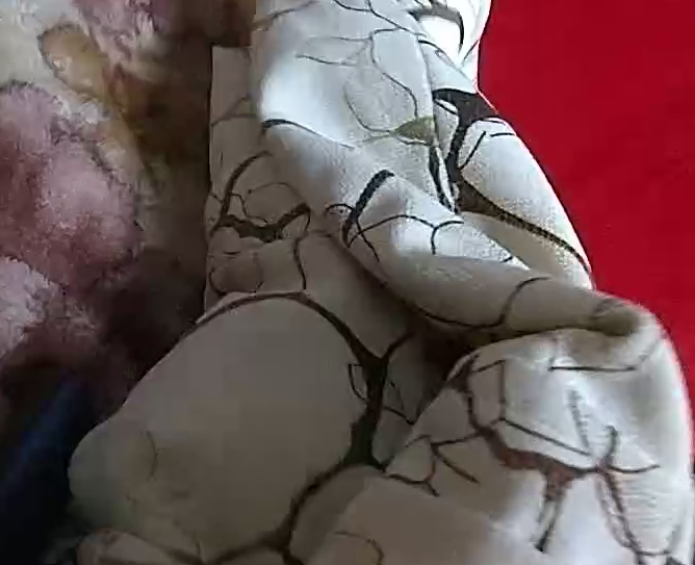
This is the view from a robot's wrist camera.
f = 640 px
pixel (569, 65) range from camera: 0.43 m
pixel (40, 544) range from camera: 0.08 m
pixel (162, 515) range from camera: 0.08 m
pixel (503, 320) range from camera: 0.09 m
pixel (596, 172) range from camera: 0.47 m
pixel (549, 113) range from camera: 0.44 m
